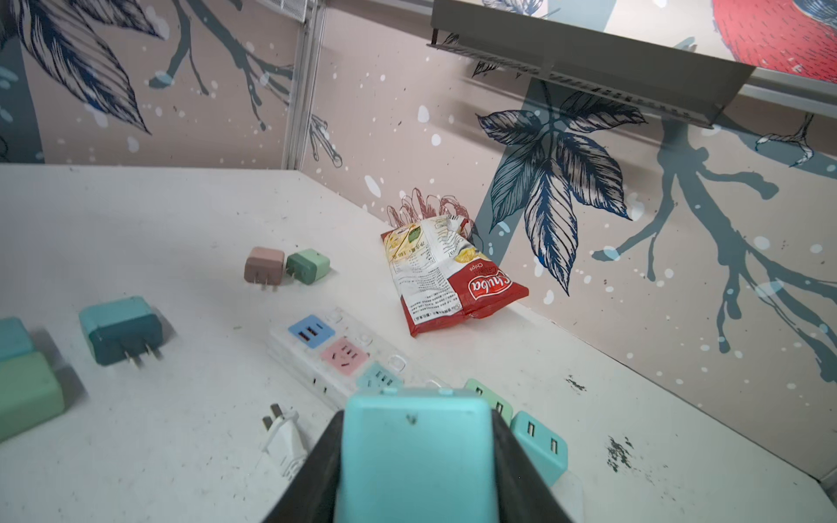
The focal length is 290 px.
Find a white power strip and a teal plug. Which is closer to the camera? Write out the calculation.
White power strip: pixel (335, 354), depth ≈ 27.8 cm
Teal plug: pixel (120, 325), depth ≈ 23.4 cm
Compare the depths: 23.4 < 27.8
Closer to the camera: teal plug
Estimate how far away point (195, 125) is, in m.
0.632
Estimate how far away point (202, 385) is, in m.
0.243
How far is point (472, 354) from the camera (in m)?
0.392
